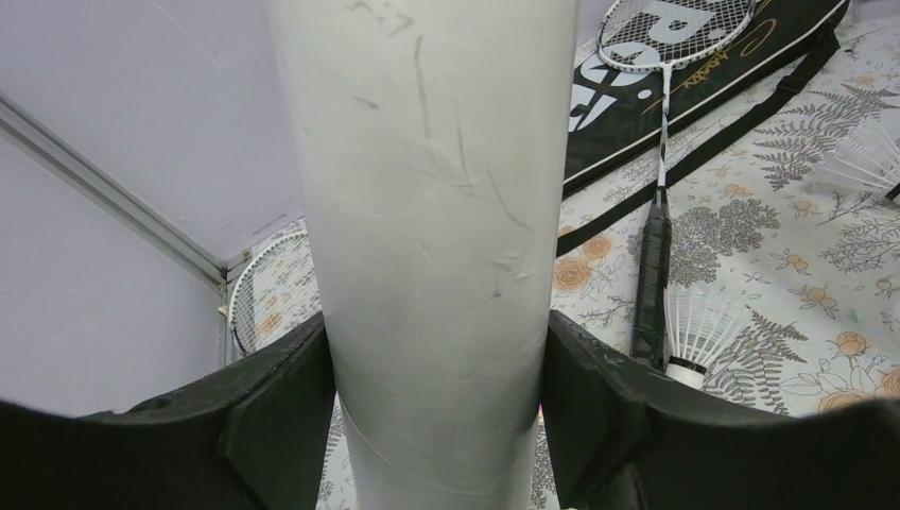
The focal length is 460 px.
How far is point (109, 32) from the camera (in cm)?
52.7
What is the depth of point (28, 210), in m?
0.506
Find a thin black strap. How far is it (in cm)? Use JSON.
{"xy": [792, 84], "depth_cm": 48.2}
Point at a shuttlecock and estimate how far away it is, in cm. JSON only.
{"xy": [861, 164], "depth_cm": 36.9}
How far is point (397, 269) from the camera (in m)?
0.090
